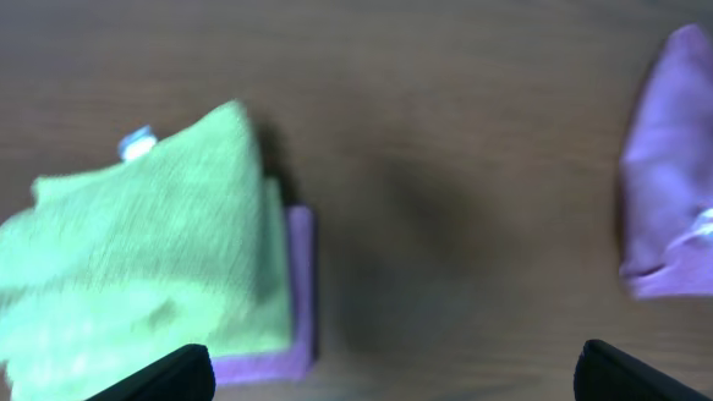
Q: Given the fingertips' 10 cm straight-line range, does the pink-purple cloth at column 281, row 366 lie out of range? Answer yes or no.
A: yes
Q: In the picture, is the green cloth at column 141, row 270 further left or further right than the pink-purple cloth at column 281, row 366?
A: left
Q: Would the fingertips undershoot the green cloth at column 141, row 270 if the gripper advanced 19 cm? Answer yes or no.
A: no
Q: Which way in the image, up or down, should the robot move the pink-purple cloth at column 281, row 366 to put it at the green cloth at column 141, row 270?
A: up
